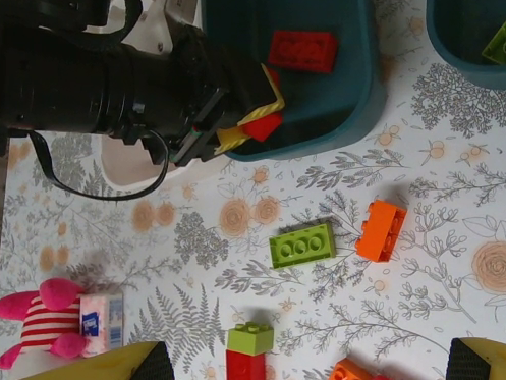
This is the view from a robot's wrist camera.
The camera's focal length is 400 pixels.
Operator: If the gripper sweeps from the far left of the camera view to the far right, does it pass the orange brick at (382,230) before or after passing its current position?
Robot: after
Operator: Would shifting the orange brick at (382,230) to the right, in the camera's view, reduce its clearance from the green flat brick at (302,245)?
Robot: no
